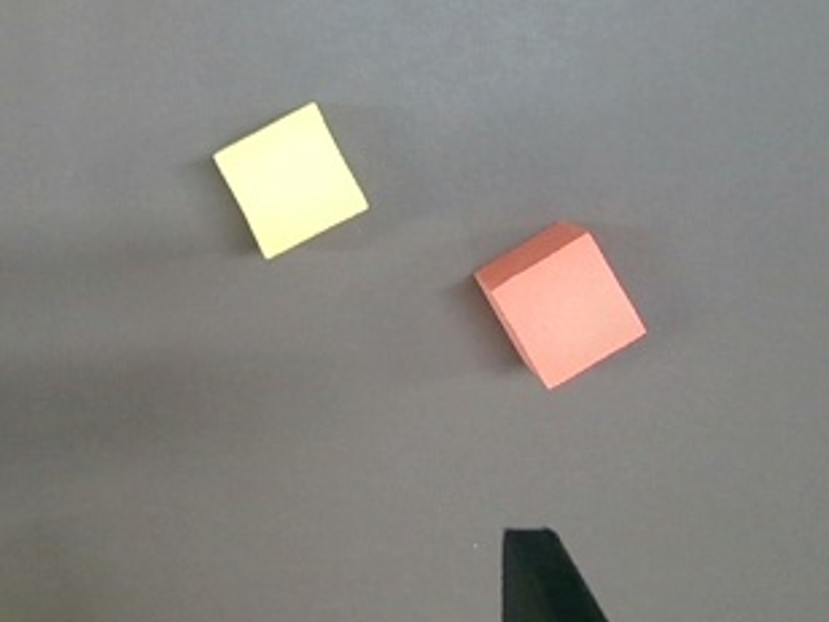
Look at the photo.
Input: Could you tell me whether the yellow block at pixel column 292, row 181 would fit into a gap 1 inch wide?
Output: No
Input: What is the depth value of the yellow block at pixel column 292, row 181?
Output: Approx. 54.2 centimeters
